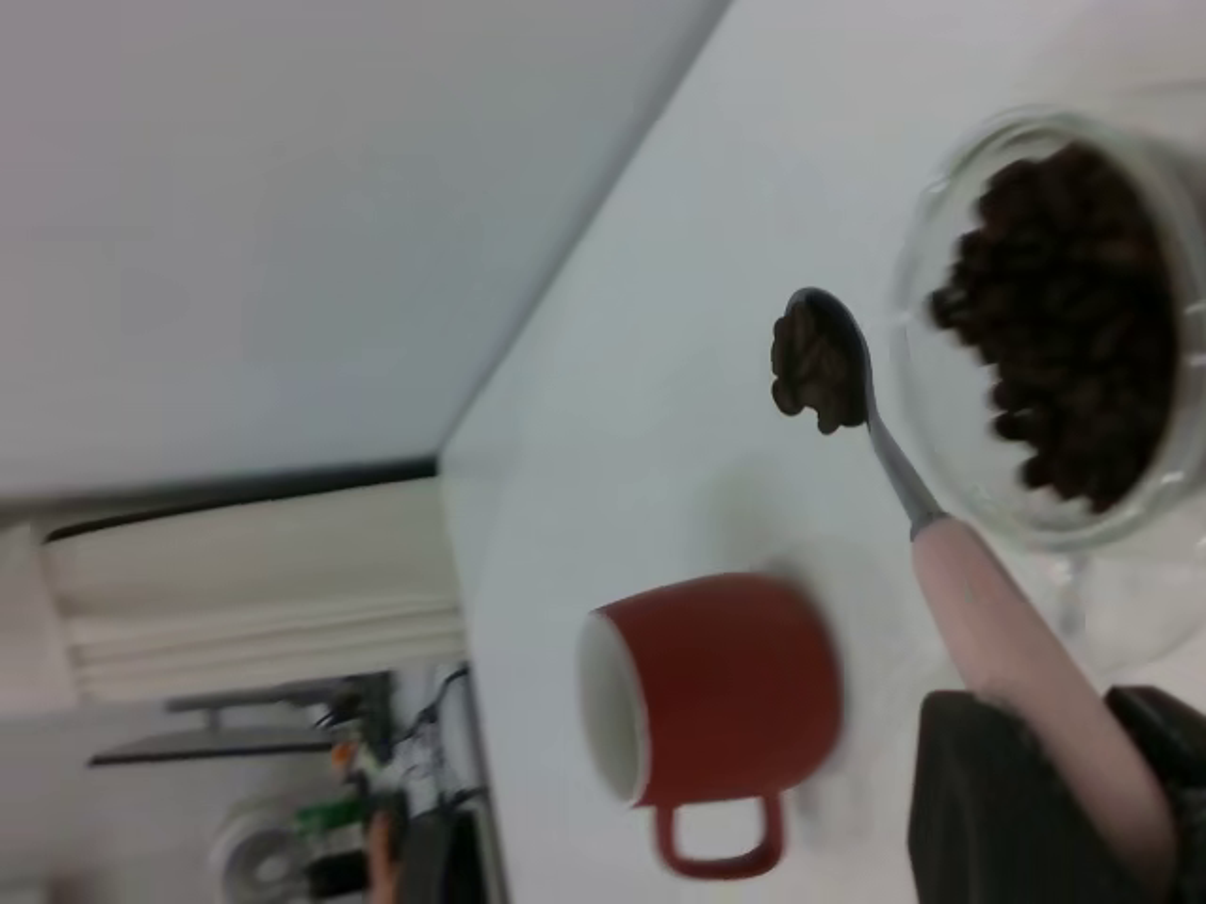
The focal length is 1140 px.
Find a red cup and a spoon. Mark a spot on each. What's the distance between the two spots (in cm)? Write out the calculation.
Red cup: at (709, 677), depth ≈ 42.6 cm
Spoon: at (1010, 660), depth ≈ 12.4 cm
Gap across the image ≈ 5.9 cm
Depth gap = 42.6 - 12.4 = 30.2 cm
Total distance = √(gap across the image² + depth gap²) = √(5.9² + 30.2²) = 30.8 cm
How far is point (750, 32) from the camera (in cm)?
46.4
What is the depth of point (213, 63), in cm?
47.0
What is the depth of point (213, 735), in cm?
200.6
